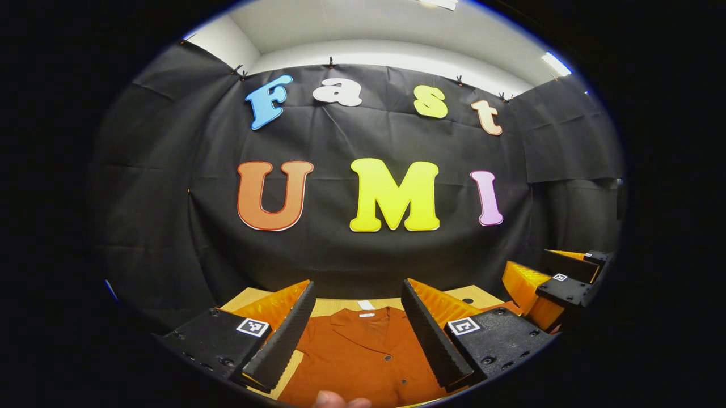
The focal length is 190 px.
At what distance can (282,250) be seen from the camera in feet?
1.966

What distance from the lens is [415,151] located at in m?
0.651

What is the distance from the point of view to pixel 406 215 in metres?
0.636

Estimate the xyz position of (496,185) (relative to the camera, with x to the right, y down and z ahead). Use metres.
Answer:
(0.623, -0.120, 0.661)

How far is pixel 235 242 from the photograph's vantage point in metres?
0.583

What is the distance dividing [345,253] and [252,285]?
0.479 meters

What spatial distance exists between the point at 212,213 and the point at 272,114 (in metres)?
0.524

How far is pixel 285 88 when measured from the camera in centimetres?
60.8

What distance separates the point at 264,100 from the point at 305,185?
20.54 inches

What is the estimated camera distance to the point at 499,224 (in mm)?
657

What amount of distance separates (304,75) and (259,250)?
91.6cm

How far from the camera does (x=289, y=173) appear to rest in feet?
2.020

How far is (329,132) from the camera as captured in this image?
0.635 metres

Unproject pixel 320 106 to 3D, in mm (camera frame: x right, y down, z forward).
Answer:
(-170, -479, 629)

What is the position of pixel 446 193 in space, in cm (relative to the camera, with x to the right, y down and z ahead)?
(33.0, -6.6, 64.9)

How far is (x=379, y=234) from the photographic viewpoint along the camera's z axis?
624 millimetres

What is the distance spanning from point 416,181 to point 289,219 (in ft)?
1.582

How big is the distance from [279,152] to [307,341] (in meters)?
0.739
